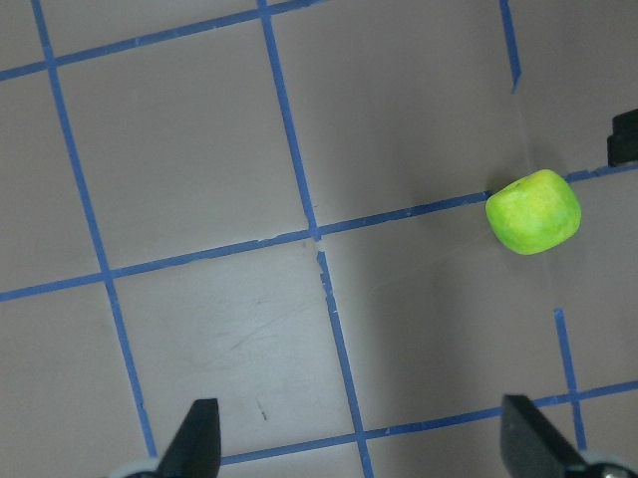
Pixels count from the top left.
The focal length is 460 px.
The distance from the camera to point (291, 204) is 50.0 cm.
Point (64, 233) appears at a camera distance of 51.3 cm.
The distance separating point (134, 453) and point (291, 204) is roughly 34.2 cm.
